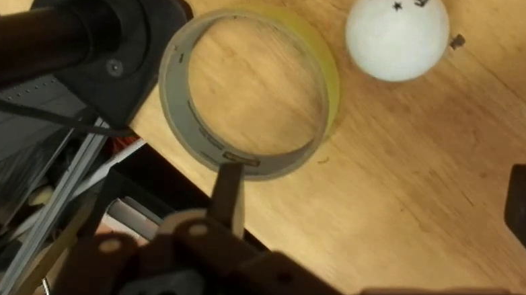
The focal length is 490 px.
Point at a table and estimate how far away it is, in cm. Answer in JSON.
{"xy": [423, 164], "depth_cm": 23.4}
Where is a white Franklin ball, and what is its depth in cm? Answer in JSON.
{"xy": [397, 31], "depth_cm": 18.0}
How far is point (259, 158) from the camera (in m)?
0.255
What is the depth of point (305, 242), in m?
0.269
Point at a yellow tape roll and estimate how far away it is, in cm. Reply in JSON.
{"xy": [328, 70], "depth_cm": 21.9}
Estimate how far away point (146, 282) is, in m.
0.109
